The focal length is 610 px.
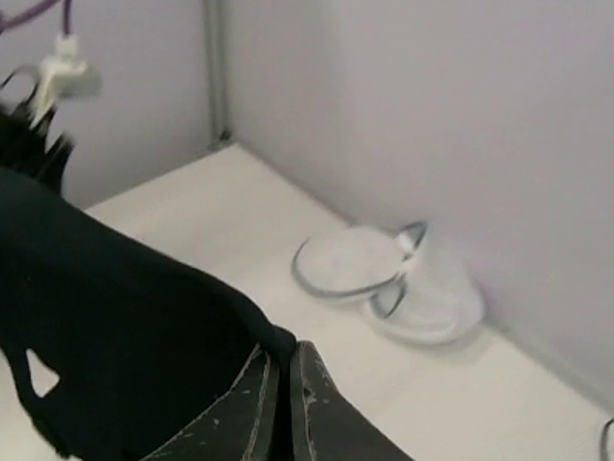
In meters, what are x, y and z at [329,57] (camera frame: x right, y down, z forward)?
(0.031, -0.238, 0.855)

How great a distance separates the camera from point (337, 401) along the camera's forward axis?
0.334 feet

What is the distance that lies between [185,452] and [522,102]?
65.0 centimetres

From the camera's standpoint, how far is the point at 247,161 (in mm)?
1058

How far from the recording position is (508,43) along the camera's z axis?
2.107ft

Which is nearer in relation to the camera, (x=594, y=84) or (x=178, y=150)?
(x=594, y=84)

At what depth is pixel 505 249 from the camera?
0.76m

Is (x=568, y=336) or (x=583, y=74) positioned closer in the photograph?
(x=583, y=74)

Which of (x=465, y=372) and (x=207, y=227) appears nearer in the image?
(x=465, y=372)

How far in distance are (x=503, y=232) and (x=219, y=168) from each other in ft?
1.64

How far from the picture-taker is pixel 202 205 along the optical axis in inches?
37.68

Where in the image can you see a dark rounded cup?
(94, 338)

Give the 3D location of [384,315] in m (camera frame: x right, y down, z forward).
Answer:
(0.100, 0.109, 0.773)

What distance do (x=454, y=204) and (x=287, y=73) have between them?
13.27 inches

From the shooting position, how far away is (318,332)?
0.77 meters

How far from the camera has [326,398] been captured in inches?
4.01

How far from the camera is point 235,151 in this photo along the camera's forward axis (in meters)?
1.08

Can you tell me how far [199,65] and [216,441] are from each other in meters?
1.02
